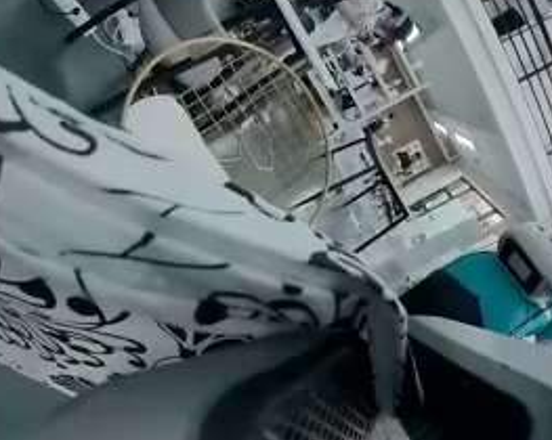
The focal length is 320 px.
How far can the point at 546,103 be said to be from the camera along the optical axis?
3.198 metres

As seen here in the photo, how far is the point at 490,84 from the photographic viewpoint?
3.185 meters

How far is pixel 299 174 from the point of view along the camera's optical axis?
2824 mm

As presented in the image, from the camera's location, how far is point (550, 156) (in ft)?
11.366

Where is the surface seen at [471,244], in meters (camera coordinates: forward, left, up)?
(4.680, -3.212, -0.510)

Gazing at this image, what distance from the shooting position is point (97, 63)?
4.032 feet

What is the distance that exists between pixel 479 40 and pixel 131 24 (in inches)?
150.91

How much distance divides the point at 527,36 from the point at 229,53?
4521mm

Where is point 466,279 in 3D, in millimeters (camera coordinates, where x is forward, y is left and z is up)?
(1200, -795, -287)

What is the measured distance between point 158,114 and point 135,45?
1064 millimetres

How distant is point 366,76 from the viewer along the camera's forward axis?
3.732 metres

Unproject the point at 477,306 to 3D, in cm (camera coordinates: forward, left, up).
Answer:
(108.1, -76.3, -37.7)

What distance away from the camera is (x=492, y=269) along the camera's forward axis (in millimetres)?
1154

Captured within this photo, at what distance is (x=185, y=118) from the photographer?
780 millimetres

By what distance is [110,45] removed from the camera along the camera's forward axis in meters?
1.312
